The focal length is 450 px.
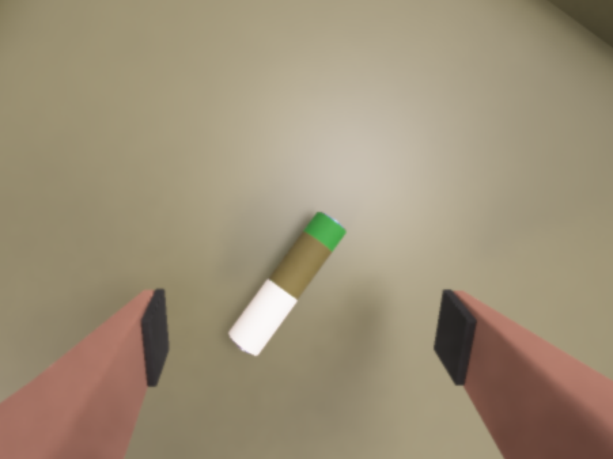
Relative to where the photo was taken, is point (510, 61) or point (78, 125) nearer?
point (78, 125)

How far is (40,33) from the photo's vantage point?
0.12 m

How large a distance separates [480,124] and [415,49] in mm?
31

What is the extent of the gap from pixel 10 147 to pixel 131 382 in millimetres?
79

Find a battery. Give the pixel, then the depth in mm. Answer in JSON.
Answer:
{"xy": [287, 283], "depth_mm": 124}

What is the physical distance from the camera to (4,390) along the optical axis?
119 mm

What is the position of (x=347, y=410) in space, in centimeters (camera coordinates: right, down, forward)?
(1.2, 5.6, 13.9)

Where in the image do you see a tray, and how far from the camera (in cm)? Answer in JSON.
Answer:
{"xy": [215, 173], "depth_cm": 12.9}

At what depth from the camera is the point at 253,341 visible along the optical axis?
0.401ft

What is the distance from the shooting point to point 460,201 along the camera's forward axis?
14.4 centimetres

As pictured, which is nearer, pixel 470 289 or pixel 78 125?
pixel 78 125

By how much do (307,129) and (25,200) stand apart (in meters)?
0.08

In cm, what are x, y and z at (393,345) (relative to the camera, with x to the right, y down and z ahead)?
(2.7, 3.6, 14.1)

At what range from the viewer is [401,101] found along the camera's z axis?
14.0 cm

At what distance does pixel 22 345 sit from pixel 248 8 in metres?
0.12

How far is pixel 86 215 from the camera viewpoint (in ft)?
0.40

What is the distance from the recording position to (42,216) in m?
0.12

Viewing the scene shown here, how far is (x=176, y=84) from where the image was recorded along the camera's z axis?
0.13 metres
